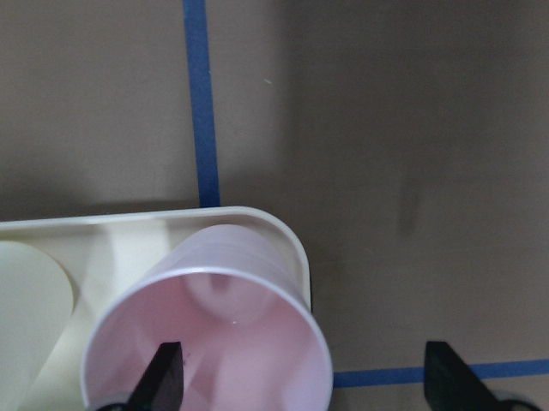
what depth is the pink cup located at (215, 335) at 0.19 m, roughly.
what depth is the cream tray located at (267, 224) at 0.19 m, roughly.
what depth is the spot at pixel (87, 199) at 0.19 m, roughly.
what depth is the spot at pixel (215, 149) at 0.19 m, roughly.
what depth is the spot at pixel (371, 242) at 0.20 m, roughly.
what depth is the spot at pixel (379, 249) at 0.20 m, roughly.
